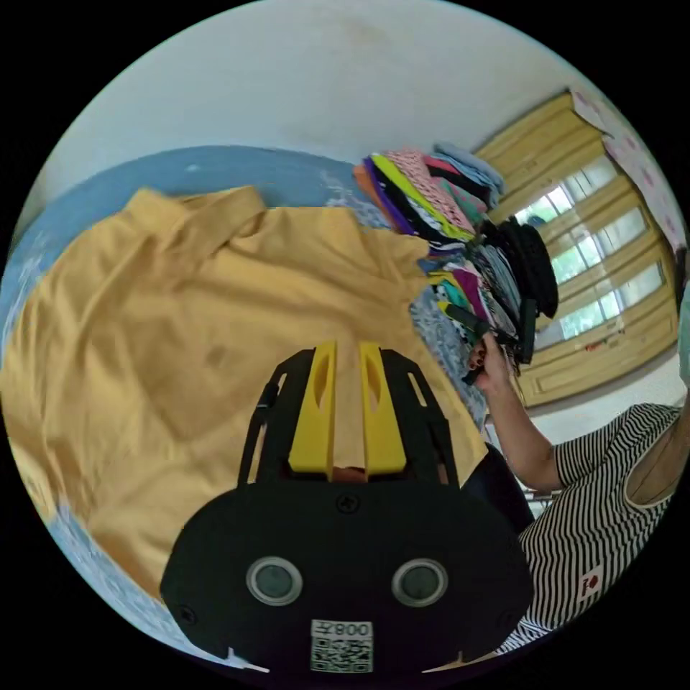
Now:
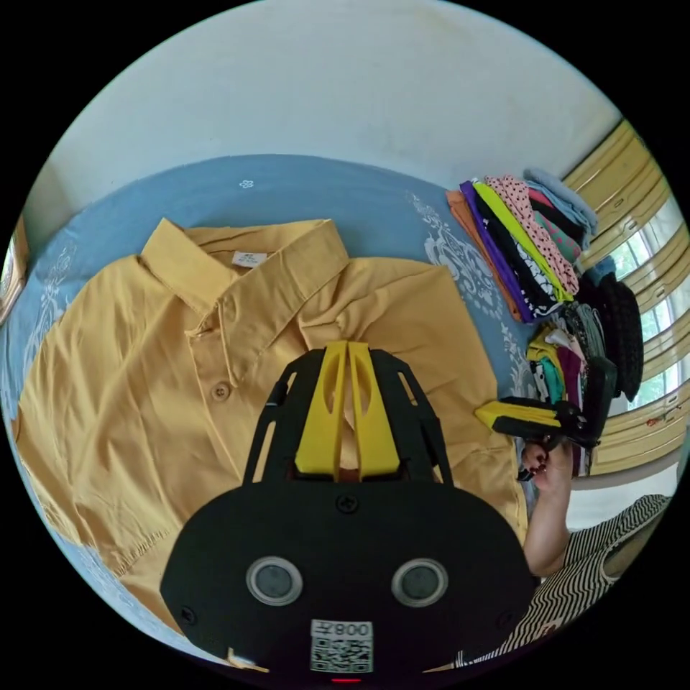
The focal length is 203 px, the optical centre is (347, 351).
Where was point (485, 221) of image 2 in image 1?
[382, 185]
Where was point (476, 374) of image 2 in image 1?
[366, 279]
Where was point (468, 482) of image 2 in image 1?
hidden
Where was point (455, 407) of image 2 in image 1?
[348, 296]
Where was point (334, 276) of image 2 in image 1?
[252, 215]
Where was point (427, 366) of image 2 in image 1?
[320, 268]
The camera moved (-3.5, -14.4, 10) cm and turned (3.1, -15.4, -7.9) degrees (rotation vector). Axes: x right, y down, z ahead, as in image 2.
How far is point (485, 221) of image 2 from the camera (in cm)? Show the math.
Same point in image 1: (382, 185)
Lens distortion: too large to triangulate
Depth ≈ 37.8 cm
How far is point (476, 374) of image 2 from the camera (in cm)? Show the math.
Same point in image 1: (366, 279)
Lens distortion: too large to triangulate
Depth ≈ 26.9 cm
